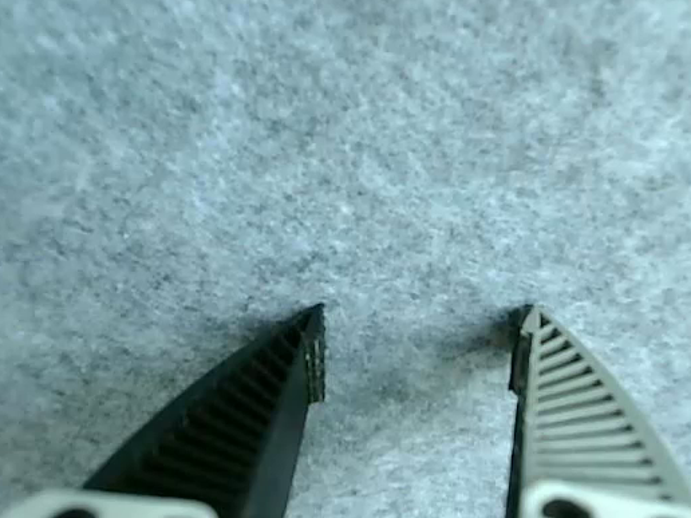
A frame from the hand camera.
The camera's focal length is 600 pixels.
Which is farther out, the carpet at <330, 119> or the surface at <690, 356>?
surface at <690, 356>
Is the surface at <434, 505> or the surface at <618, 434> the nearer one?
surface at <618, 434>
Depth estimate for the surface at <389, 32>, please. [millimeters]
106
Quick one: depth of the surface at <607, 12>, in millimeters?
103
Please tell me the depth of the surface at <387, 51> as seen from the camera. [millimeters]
108
